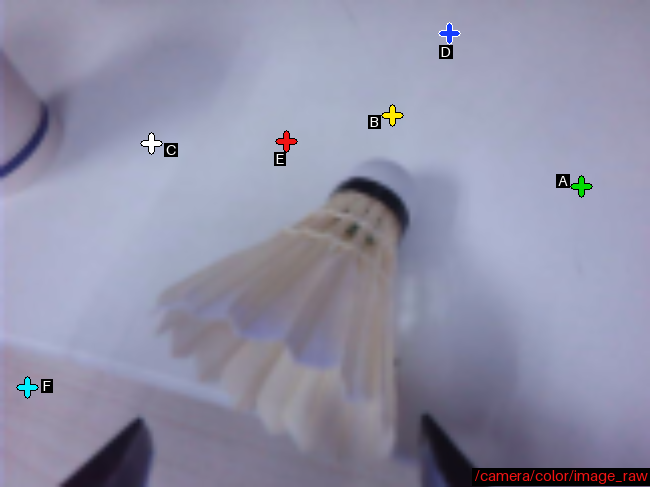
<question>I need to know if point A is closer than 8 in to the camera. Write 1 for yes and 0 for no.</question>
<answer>1</answer>
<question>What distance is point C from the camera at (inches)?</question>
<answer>8.6 in</answer>
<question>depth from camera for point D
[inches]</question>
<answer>8.3 in</answer>
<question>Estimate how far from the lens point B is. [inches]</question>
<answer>7.7 in</answer>
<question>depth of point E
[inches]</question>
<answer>7.9 in</answer>
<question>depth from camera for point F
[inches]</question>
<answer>6.7 in</answer>
